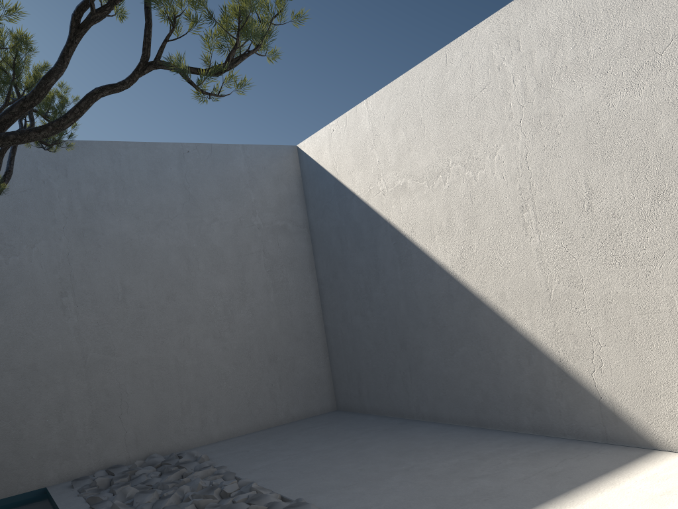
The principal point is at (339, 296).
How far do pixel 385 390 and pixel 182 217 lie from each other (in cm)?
241

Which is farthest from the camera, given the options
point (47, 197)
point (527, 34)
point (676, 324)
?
point (47, 197)

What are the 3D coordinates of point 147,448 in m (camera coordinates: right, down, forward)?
(-1.63, 1.28, 4.98)

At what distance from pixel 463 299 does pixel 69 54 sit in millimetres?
3303

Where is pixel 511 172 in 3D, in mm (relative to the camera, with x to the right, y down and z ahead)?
(1122, -808, 3808)

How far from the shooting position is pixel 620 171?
126 inches

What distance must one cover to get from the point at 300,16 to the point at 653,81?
2307 millimetres

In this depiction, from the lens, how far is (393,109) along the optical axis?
4.71 m

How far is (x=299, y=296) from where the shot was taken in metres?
5.90

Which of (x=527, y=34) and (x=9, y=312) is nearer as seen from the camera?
(x=527, y=34)

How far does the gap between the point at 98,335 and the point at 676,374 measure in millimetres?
4166

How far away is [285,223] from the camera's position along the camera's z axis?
5.89m

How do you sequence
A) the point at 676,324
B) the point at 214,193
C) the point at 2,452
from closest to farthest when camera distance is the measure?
the point at 676,324
the point at 2,452
the point at 214,193

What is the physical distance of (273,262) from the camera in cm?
578

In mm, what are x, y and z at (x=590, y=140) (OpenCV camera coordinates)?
(1428, -885, 3320)

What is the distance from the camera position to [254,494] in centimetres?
338

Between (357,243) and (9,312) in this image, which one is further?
(357,243)

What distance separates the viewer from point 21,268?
460 cm

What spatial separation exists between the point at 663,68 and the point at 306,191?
3.63 meters

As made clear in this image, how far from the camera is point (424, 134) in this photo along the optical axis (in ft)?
14.6

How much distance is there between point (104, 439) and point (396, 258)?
2824 millimetres

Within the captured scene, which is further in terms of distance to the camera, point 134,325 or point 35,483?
point 134,325

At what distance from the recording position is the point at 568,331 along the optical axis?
359 cm
